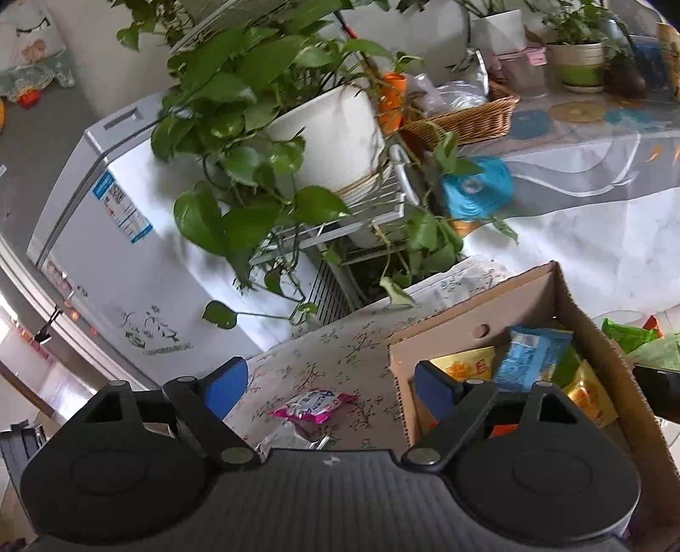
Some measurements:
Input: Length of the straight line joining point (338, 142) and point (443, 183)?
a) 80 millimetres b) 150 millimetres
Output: b)
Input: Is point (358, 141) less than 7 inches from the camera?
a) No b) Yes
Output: a)
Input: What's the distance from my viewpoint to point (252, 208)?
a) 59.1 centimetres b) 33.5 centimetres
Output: b)
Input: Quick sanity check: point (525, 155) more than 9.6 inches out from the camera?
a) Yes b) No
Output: a)
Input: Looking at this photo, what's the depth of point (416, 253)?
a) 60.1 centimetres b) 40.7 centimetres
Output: b)
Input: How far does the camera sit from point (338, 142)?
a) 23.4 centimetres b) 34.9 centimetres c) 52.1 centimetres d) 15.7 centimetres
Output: b)
